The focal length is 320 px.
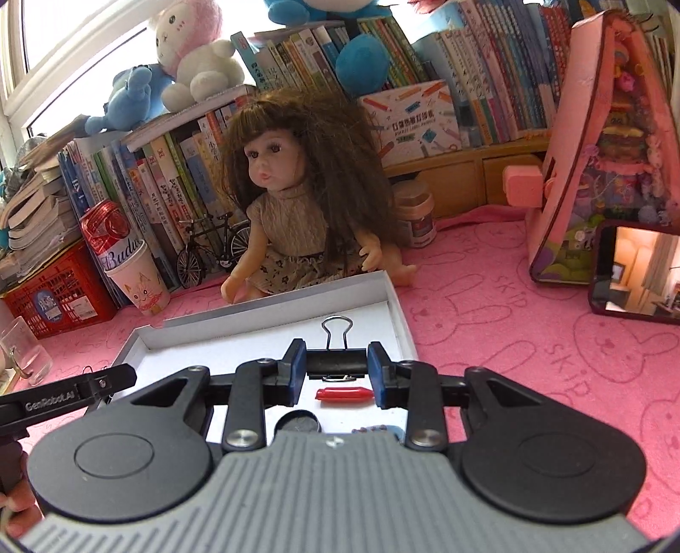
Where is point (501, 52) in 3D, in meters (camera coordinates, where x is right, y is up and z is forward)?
(0.236, 0.312, 0.326)

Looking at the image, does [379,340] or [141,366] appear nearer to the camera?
[379,340]

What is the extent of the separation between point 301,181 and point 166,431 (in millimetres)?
292

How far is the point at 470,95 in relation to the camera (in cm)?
35.0

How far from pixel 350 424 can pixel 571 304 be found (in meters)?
0.217

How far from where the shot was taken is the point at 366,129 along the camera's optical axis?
12.31 inches

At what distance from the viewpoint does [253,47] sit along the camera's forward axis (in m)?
0.355

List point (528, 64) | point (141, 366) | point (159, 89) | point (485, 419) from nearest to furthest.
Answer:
point (485, 419)
point (141, 366)
point (528, 64)
point (159, 89)

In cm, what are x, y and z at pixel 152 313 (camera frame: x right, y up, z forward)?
(-27.9, -6.4, 42.0)

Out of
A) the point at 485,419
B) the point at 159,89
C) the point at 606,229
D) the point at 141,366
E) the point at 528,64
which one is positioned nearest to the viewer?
the point at 485,419

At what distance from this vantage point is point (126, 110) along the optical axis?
0.376 meters

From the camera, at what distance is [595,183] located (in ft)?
0.635

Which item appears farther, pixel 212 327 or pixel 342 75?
pixel 342 75

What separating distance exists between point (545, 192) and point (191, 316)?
38.7cm

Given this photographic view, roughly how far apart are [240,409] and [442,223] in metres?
0.382

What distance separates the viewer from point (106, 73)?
45.8 cm

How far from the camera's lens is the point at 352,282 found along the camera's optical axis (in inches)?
11.74

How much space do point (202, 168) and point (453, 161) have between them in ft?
1.170

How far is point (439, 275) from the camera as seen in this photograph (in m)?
0.325

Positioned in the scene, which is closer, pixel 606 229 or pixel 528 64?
pixel 606 229

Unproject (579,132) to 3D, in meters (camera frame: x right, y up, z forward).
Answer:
(0.192, 0.110, 0.178)

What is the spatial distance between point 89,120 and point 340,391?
21.94 inches

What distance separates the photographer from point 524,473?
41 mm
